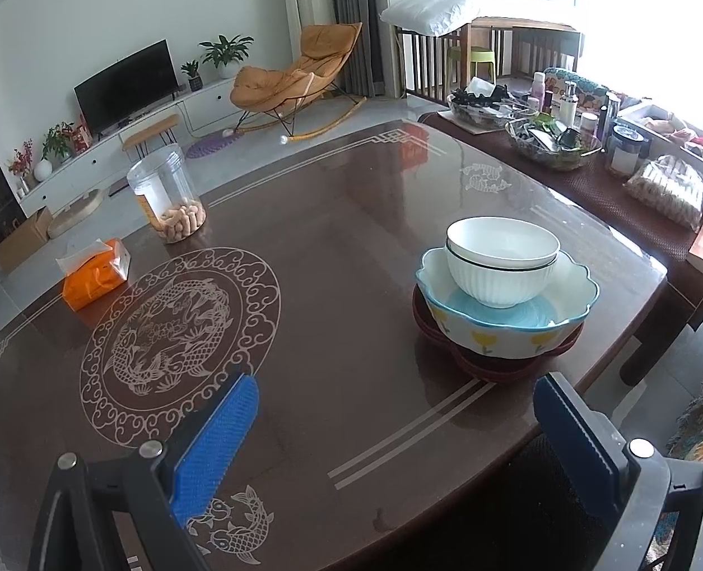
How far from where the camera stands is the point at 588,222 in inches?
17.87

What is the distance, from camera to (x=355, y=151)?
0.714 meters

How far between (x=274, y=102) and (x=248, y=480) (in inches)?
76.99

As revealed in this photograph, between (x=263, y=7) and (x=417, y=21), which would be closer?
(x=417, y=21)

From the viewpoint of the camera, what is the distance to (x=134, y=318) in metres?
0.472

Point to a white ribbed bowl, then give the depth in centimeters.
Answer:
(502,260), 26.8 centimeters

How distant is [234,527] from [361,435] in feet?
0.532

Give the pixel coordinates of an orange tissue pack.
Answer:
(94, 274)

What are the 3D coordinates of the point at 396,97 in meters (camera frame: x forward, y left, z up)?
(2.355, -0.310, 1.446)

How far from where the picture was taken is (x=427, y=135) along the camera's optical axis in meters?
0.726

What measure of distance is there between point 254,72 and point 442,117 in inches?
63.61

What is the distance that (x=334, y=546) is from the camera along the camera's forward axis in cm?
24.0

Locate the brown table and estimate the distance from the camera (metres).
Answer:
[332,258], 0.488 metres

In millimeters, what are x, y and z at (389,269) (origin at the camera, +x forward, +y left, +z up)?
(455, -50, 21)

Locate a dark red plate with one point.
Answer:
(493, 367)

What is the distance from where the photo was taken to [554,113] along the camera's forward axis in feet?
2.678

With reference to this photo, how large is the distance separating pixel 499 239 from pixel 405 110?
2.166 m

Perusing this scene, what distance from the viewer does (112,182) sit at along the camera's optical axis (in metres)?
2.281

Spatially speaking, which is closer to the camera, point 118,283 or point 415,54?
point 118,283

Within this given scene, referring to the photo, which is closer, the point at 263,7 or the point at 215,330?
the point at 215,330

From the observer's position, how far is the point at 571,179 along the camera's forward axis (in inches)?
25.44
